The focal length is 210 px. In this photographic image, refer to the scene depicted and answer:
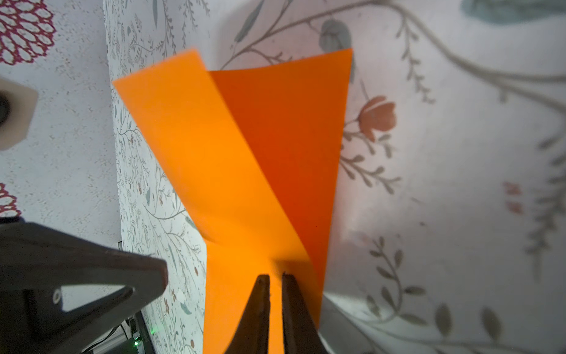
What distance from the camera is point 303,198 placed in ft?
0.28

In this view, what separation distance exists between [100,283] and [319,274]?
0.11 meters

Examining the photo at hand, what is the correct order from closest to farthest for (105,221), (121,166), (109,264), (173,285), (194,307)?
(109,264)
(194,307)
(173,285)
(121,166)
(105,221)

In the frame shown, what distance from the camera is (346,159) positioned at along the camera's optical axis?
7.2cm

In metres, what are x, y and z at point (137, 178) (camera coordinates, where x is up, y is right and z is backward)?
(-0.001, -0.230, -0.319)

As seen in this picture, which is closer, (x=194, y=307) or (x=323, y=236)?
(x=323, y=236)

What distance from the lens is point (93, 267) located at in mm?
98

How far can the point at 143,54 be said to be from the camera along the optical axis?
0.23 m

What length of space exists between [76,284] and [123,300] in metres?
0.02

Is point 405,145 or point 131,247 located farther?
point 131,247

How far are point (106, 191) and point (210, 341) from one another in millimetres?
551

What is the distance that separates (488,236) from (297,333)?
5.6 centimetres

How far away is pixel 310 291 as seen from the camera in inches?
3.53

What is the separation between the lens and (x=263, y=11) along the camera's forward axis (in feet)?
0.30

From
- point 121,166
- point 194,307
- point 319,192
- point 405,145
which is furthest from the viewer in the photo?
point 121,166

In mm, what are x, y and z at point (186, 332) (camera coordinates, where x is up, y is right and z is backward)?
(-153, -102, -220)

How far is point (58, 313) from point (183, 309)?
0.12 meters

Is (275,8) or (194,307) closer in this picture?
(275,8)

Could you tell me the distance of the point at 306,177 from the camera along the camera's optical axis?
0.267 feet

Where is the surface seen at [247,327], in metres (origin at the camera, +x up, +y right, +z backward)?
(-0.044, -0.011, -0.066)

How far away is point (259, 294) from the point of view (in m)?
0.08

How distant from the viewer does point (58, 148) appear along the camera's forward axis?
1.465 feet

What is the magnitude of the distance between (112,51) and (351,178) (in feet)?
1.67
